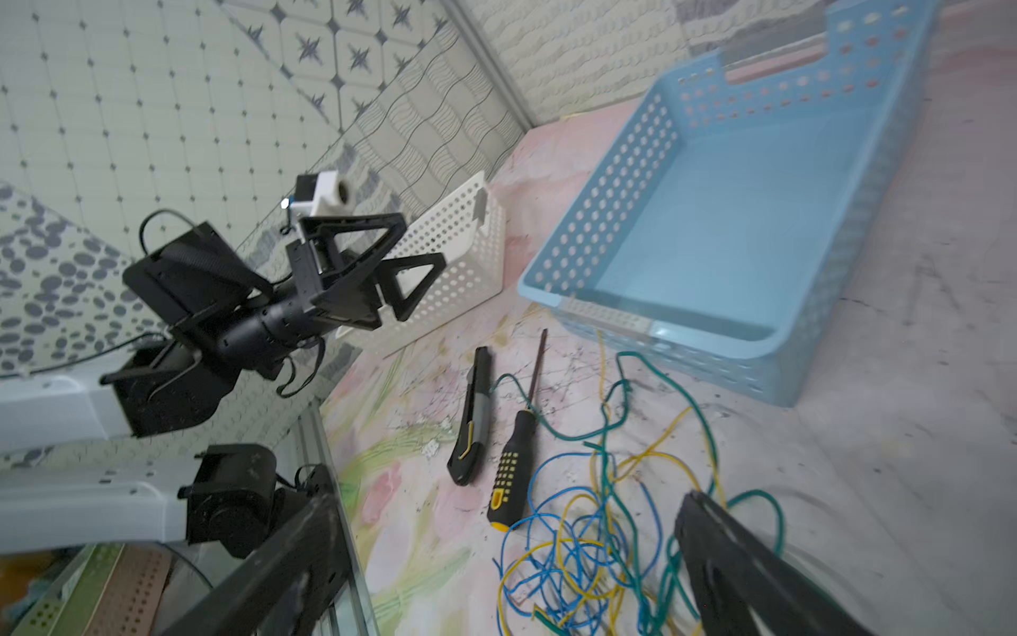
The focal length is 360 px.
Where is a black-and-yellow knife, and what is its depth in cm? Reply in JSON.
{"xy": [467, 451], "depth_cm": 33.8}
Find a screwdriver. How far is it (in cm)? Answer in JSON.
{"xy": [506, 506], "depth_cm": 27.8}
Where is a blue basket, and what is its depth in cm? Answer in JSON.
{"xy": [697, 255], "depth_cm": 32.5}
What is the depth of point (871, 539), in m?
0.172
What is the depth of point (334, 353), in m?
0.712
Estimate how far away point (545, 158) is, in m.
0.659
